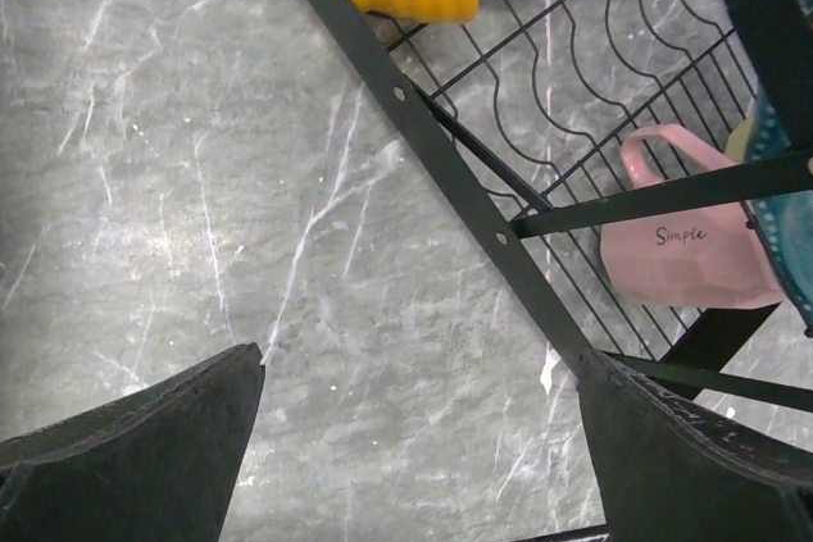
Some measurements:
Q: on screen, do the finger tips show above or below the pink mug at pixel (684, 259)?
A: below
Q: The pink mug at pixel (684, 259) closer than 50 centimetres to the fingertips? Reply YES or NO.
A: YES
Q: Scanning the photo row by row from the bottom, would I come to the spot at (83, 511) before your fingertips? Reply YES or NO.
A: YES
